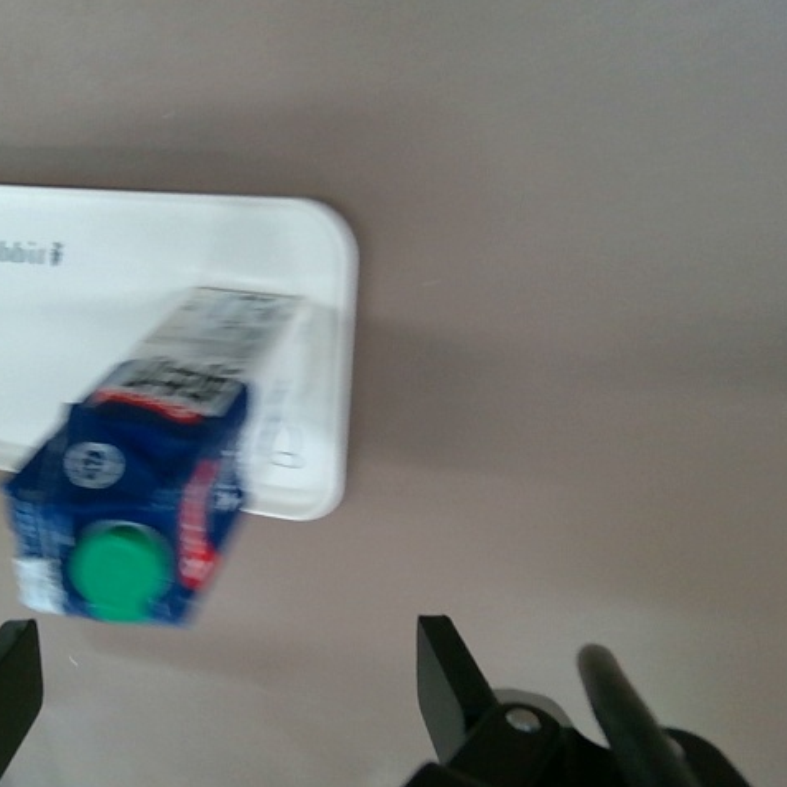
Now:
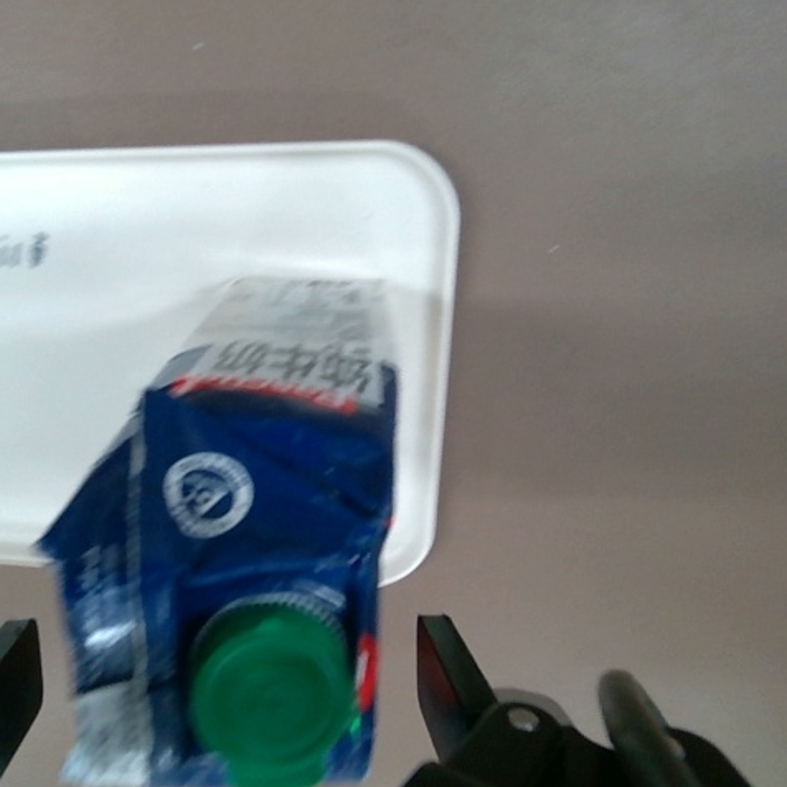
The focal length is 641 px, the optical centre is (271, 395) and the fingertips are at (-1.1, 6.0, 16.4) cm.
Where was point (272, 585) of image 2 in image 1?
[118, 516]
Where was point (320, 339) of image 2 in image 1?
[221, 355]
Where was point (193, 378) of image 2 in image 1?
[106, 392]
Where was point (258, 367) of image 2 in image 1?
[157, 384]
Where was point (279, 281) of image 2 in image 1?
[226, 292]
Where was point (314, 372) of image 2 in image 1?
[188, 388]
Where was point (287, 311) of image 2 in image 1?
[213, 325]
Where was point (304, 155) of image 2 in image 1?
[243, 204]
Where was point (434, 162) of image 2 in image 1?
[339, 216]
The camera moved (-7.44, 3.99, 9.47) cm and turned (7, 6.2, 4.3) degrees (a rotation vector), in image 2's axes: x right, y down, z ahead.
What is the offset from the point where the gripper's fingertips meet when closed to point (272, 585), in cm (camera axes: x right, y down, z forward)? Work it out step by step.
In image 1: (118, 516)
Lens distortion: small
Without the rotation = (118, 516) rotated by (-7, -6.2, -4.3) degrees = (49, 620)
Shift in x = 49 − 272 = -223 px
Pixels from centre = 49 − 271 = -222 px
Depth = (focal length × move right − pixels from centre × move ahead) / shift = (641 × (-7.44) − (-222) × 9.47) / (-223) = (-4769.04 − (-2102.34)) / (-223) = -2666.7 / (-223) = 12.0 cm
Right of the camera = (x − centre x) × depth / focal length = (272 − 271) × 12.0 / 641 = 0.0 cm
Down from the camera = (y − centre y) × depth / focal length = (585 − 395) × 12.0 / 641 = 3.6 cm
From the fingertips = (right, down, depth) − fingertips = (0.0, 3.6, 12.0) − (-1.1, 6.0, 16.4) = (1.1, -2.4, -4.4) cm
Is that point where the fingertips would close? no
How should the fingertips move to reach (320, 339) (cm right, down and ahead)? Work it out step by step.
In image 1: (221, 355)
Lens distortion: small
Without the rotation = (221, 355) rotated by (-7, -6.2, -4.3) degrees = (150, 440)
Shift in x = 150 − 320 = -170 px
Pixels from centre = 150 − 271 = -121 px
Depth = (focal length × move right − pixels from centre × move ahead) / shift = (641 × (-7.44) − (-121) × 9.47) / (-170) = (-4769.04 − (-1145.87)) / (-170) = -3623.17 / (-170) = 21.3 cm
Right of the camera = (x − centre x) × depth / focal length = (320 − 271) × 21.3 / 641 = 1.6 cm
Down from the camera = (y − centre y) × depth / focal length = (339 − 395) × 21.3 / 641 = -1.9 cm
From the fingertips = (right, down, depth) − fingertips = (1.6, -1.9, 21.3) − (-1.1, 6.0, 16.4) = (2.7, -7.9, 4.9) cm
Is that point where the fingertips would close? no
